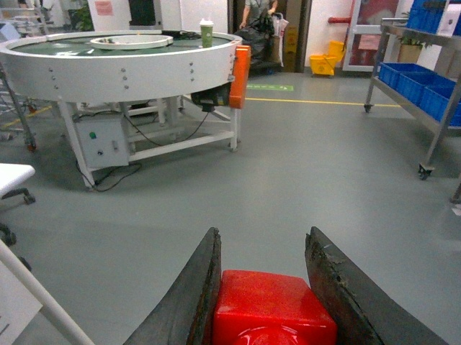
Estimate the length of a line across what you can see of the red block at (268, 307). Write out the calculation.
Physical span: about 3.1 cm
Edge pixels: (214, 307), (325, 307)
Span in the image = 325 - 214 = 111 px
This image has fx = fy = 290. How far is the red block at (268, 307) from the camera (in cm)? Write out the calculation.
Depth = focal length * physical span / span in the image = 290 * 3.1 / 111 = 8.1 cm
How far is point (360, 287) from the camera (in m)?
0.070
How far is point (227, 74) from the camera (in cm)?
198.1
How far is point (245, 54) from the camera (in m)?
2.020
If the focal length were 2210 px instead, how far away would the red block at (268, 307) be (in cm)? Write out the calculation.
Depth = focal length * physical span / span in the image = 2210 * 3.1 / 111 = 61.7 cm
